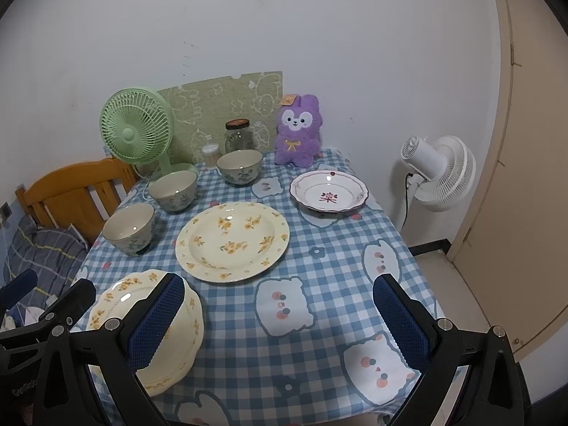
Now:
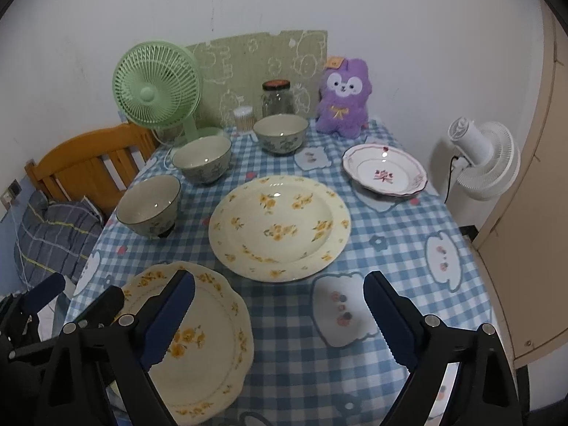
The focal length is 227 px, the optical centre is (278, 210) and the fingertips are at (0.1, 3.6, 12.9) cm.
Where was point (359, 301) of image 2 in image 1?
[296, 299]
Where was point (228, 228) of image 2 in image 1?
[191, 245]
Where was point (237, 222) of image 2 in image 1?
[198, 240]
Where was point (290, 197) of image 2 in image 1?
[243, 219]
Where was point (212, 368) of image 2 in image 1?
[173, 352]
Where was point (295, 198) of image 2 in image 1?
[247, 220]
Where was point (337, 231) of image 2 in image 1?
[276, 243]
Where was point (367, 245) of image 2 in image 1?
[306, 255]
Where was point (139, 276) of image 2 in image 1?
[119, 282]
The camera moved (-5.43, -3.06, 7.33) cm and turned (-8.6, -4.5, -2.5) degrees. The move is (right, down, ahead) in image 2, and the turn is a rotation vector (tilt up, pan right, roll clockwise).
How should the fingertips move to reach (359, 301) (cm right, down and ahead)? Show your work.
In image 1: (296, 299)
Lens distortion: too large to triangulate
Depth ≈ 25.8 cm
Right of the camera ≈ 10.2 cm
Down from the camera ≈ 11.5 cm
From the fingertips = (right, down, depth) - fingertips = (10.2, 11.5, 25.8) - (0.1, 3.6, 12.9) = (10.1, 7.9, 12.9) cm
If I closed now, would that point be between the fingertips? no
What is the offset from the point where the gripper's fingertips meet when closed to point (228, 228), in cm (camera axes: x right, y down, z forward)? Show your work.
In image 1: (191, 245)
Lens distortion: small
With the camera's turn undone = (191, 245) rotated by (8.6, 4.5, 2.5) degrees = (211, 207)
Parallax in y = 207 - 228 = -21 px
Pixels from centre = 207 - 210 = -3 px
Depth = (focal length * move down - pixels from centre * move ahead) / parallax = (227 * (-3.06) - (-3) * 7.33) / (-21) = (-694.62 - (-21.99)) / (-21) = -672.63 / (-21) = 32.0 cm
Right of the camera ≈ -7.3 cm
Down from the camera ≈ 2.6 cm
From the fingertips = (right, down, depth) - fingertips = (-7.3, 2.6, 32.0) - (0.1, 3.6, 12.9) = (-7.4, -1.0, 19.1) cm
If I closed now, would that point be between the fingertips? no
